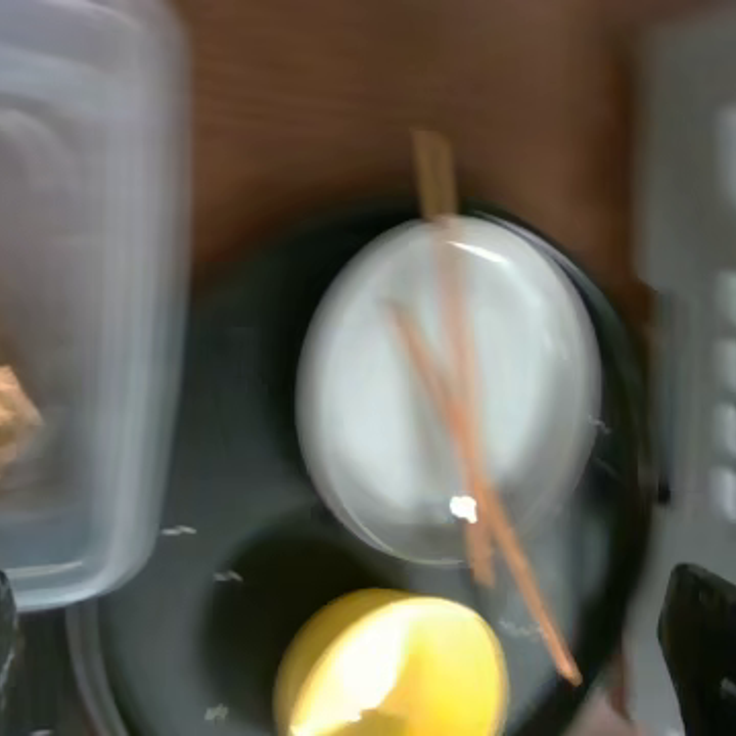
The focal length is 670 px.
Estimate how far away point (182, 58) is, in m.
0.304
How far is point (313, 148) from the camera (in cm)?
33.6
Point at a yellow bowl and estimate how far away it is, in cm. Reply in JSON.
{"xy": [391, 667], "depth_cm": 37.1}
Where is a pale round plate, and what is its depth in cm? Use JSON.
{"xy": [377, 448], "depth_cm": 35.6}
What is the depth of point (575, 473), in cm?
42.8
